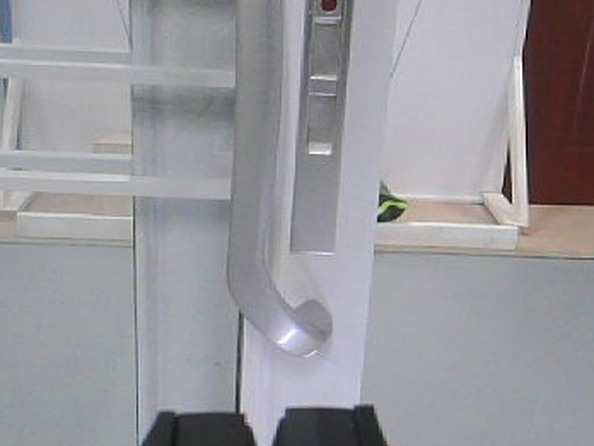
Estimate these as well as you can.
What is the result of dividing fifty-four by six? Fifty-four divided by six is nine.
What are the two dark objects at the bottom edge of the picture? They are the tips of the gripper.
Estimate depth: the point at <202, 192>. 0.485 m.
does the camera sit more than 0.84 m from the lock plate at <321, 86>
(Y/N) N.
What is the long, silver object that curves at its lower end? Handle
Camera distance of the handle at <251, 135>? 0.470 m.
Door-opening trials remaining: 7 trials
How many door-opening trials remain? There are 7 door-opening trials remaining.
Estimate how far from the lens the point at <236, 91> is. 0.456 m.
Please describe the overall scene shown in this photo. The photo shows a close view of a pale door frame fitted with metal hardware, with dark gripper tips visible at the bottom edge. Behind it are white panels with angled supports resting on a tan surface, above a plain grey area. A dark reddish-brown panel is visible at the upper right, and pale horizontal bars extend across the left side.
